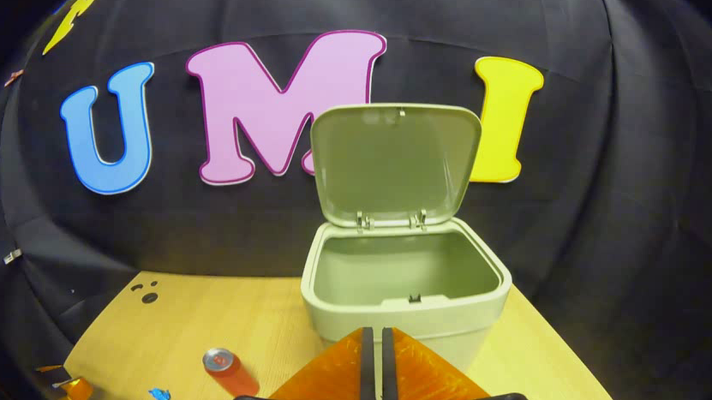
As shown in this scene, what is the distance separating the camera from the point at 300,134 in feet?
1.52

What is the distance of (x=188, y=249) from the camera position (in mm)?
592

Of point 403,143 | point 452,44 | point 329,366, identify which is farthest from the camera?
point 452,44

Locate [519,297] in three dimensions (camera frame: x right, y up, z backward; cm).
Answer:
(37.2, -25.1, -51.6)

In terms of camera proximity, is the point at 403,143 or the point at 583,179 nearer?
the point at 403,143

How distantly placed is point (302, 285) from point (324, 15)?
17.91 inches

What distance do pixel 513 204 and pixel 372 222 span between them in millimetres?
402

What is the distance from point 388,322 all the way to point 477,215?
45.8cm

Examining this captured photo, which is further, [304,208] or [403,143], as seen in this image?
[304,208]

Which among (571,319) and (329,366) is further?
(571,319)

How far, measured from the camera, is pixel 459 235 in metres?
0.34

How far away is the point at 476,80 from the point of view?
428 mm

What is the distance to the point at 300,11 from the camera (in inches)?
13.98

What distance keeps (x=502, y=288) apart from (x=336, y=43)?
1.488 ft

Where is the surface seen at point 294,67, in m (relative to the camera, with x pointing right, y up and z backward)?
(-0.105, 0.250, -0.404)

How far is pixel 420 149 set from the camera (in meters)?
0.32

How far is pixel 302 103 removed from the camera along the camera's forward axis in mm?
436

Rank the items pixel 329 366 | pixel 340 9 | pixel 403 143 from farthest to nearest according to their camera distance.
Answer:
1. pixel 340 9
2. pixel 403 143
3. pixel 329 366

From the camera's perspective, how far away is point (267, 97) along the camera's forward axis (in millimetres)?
424

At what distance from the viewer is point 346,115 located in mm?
293

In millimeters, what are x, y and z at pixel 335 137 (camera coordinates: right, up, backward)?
(-24, 81, -308)

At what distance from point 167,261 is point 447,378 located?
2.560 ft

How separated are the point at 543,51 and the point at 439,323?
59.2 centimetres
